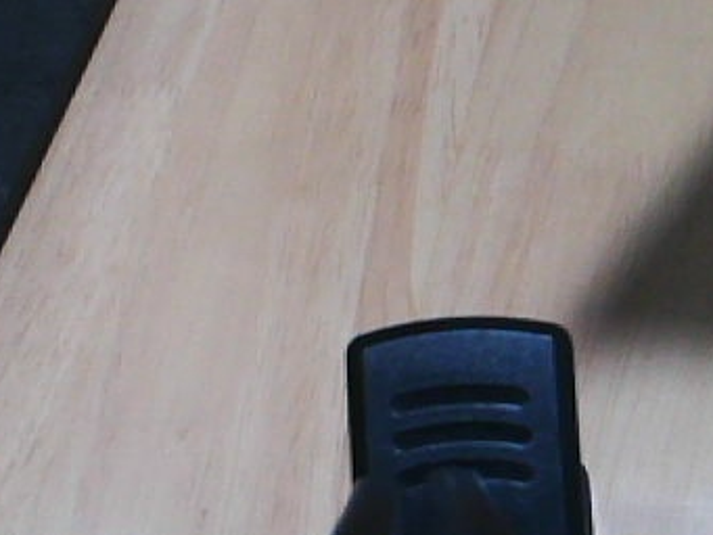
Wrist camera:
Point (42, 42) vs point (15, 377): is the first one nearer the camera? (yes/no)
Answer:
No
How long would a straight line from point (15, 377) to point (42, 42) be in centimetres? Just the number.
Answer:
10.0
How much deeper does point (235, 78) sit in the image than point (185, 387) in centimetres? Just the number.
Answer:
4.4
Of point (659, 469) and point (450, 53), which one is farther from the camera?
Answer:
point (450, 53)
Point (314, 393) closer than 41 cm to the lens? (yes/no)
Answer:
Yes
